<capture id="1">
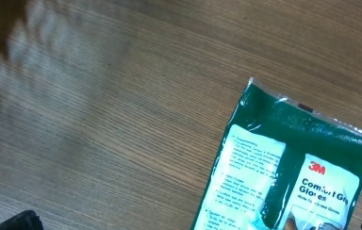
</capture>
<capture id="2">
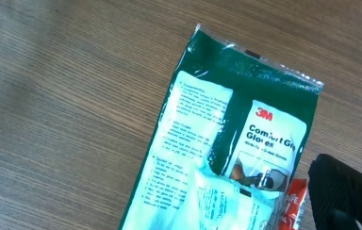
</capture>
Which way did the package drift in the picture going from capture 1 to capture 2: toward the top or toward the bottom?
toward the top
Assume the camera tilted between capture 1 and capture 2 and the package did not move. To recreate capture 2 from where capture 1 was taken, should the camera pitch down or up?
down
